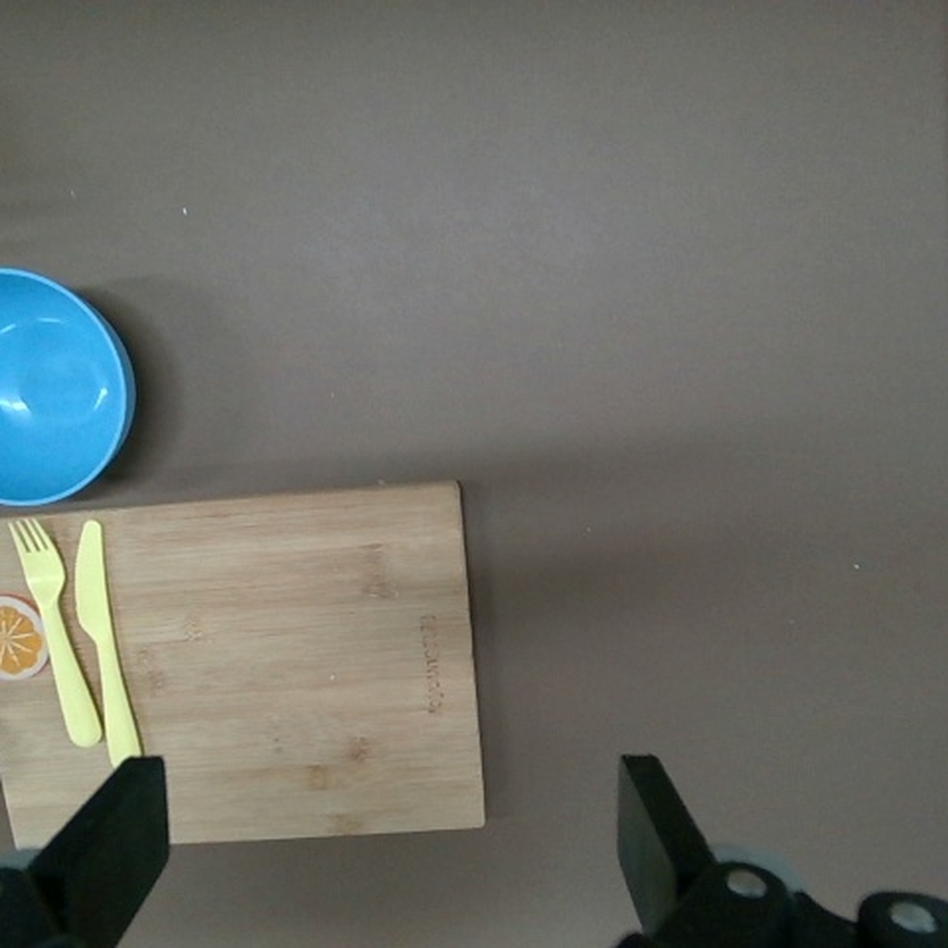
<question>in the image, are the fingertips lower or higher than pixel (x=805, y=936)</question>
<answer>In the image, the fingertips appear higher than pixel (x=805, y=936).</answer>
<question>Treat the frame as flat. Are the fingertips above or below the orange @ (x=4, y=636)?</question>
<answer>In the frame, the fingertips are below the orange @ (x=4, y=636).</answer>
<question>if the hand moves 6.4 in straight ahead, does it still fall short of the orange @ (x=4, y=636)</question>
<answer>Yes.</answer>
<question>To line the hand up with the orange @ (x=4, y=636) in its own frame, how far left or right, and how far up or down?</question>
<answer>You'd move 0.276 m left and 0.068 m down.</answer>
